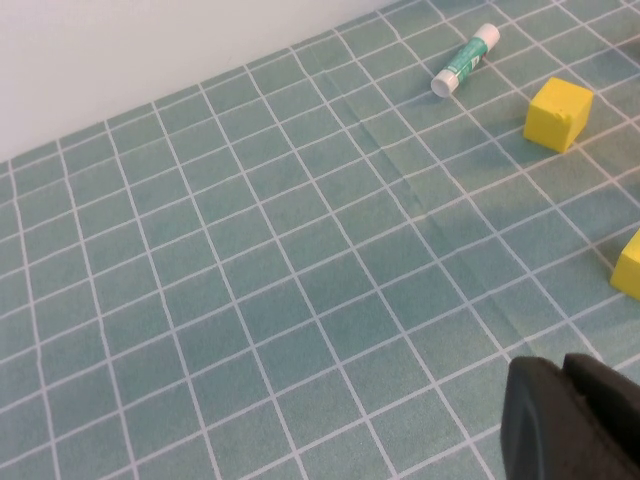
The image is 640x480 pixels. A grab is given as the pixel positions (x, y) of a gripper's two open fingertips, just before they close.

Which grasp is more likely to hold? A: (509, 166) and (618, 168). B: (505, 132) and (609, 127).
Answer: B

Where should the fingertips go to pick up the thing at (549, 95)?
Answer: [[522, 113], [592, 138]]

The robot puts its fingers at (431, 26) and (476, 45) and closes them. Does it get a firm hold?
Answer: No

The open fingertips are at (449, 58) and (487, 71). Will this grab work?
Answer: Yes

